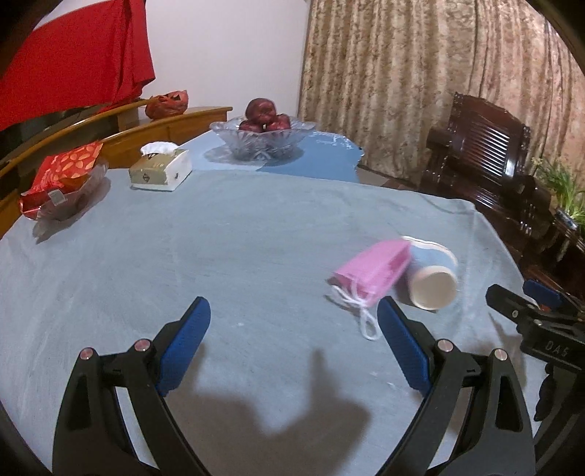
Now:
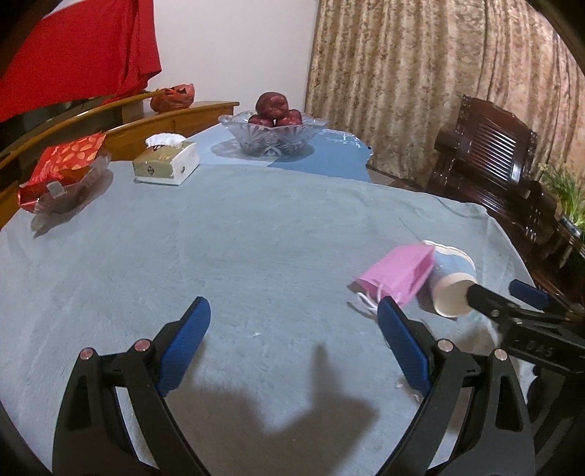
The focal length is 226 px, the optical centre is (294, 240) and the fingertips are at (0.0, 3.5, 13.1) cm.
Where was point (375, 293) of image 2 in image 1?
[349, 286]
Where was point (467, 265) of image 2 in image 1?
[446, 259]
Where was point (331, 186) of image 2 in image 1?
[316, 188]
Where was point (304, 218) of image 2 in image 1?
[288, 219]
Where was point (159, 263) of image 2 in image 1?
[155, 263]
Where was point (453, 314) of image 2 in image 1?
[433, 307]
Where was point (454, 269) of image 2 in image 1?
[430, 262]
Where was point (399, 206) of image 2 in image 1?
[382, 204]
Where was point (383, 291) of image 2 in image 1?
[358, 284]
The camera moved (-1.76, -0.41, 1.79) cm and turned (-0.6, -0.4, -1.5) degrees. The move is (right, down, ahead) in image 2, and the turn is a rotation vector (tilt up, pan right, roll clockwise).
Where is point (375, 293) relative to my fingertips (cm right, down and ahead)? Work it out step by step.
Match in image 1: (349, 286)
Lens distortion: too large to triangulate
Depth ≈ 18.4 cm
Right of the camera ≈ 7.0 cm
Down from the camera ≈ 4.6 cm
From the fingertips = (right, down, depth) - fingertips = (7.0, 4.6, 18.4) - (0.0, 3.5, 13.1) = (7.0, 1.1, 5.3) cm
Between the fingers? no
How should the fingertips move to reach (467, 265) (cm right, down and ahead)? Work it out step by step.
Match in image 1: (446, 259)
Lens distortion: too large to triangulate
Depth ≈ 17.4 cm
Right of the camera ≈ 17.2 cm
Down from the camera ≈ 2.5 cm
From the fingertips = (right, down, depth) - fingertips = (17.2, 2.5, 17.4) - (0.0, 3.5, 13.1) = (17.2, -1.0, 4.3) cm
Between the fingers? no
